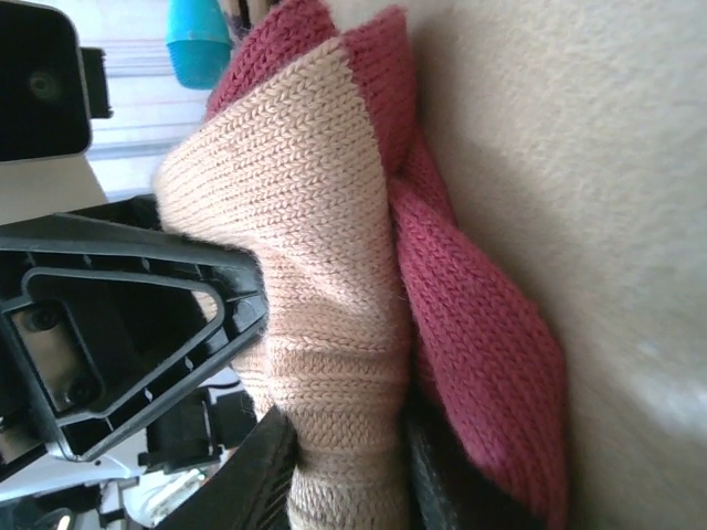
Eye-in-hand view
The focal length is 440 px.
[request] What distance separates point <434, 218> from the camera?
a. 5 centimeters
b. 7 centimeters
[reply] b.
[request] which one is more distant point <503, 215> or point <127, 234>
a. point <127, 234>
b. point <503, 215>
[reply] a.
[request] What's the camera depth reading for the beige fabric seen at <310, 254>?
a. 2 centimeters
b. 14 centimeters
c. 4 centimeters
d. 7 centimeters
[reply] d.
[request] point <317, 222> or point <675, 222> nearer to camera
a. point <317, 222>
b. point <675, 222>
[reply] b.
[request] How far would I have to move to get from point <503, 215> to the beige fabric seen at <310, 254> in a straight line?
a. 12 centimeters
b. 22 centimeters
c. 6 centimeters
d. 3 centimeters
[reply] d.
